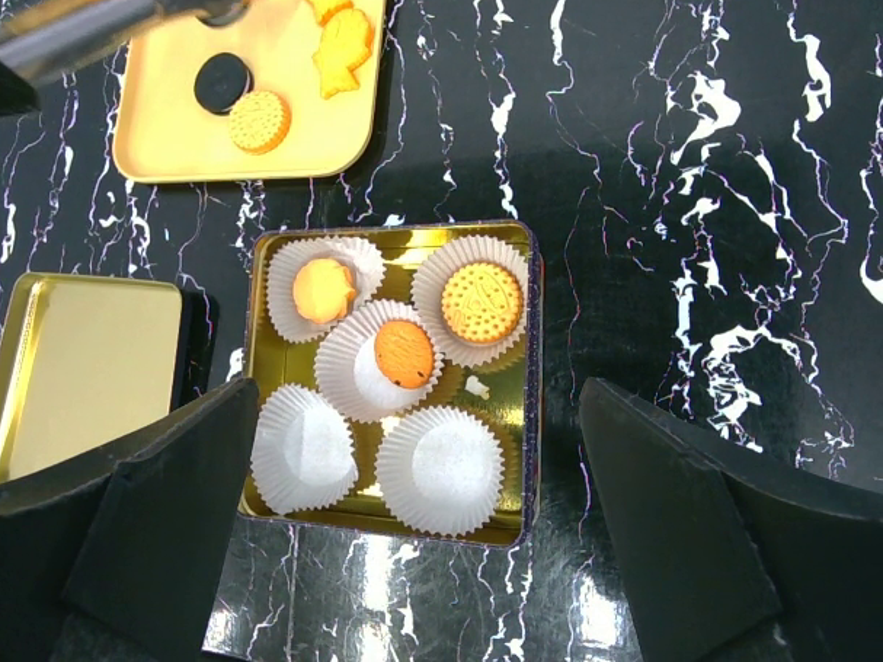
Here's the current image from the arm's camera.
(1) I need to center on the gold tin @ <83, 377>. Shift left or right? Reply in plain English.
Solution: Left.
(2) Give me the range from the camera to the gold tin @ <83, 377>. Give it in centimetres. Reply in plain English.
Solution: Maybe 43.8 cm.
(3) What forward distance along the tool axis separates the fingertips from the tray @ <166, 138> in centimetres? Reply in plain English.
Solution: 31.5 cm ahead.
(4) The tray @ <166, 138> left of the gripper? Write 1 for yes and 0 for no.
Solution: 1
